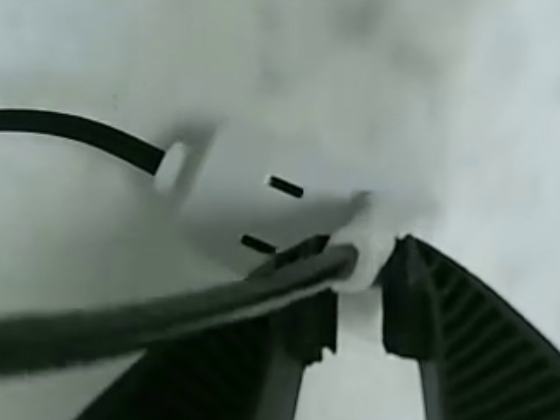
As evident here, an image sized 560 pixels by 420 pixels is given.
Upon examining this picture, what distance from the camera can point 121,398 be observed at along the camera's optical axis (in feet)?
0.332

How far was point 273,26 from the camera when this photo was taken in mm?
136

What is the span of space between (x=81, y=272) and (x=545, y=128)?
0.289 feet

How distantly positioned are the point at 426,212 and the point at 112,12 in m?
0.065

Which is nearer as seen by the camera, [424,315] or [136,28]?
[424,315]

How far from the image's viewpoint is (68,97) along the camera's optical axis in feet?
0.475

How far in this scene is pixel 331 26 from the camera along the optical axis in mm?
134

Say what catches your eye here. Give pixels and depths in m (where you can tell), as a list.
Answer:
- white plug (364,233)
- socket (242,188): 0.142 m

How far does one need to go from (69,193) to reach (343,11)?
0.060m

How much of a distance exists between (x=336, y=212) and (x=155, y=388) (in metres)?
0.051

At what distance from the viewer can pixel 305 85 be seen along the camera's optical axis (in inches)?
5.40

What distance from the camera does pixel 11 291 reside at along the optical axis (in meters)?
0.154

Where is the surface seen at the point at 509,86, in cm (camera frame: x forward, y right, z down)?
(13.1, 4.0, -2.1)

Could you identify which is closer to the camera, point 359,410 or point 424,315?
point 424,315

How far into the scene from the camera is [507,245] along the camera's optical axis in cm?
13.6

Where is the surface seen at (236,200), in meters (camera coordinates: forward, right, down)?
(0.143, -0.008, -0.002)

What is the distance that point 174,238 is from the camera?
0.147 m
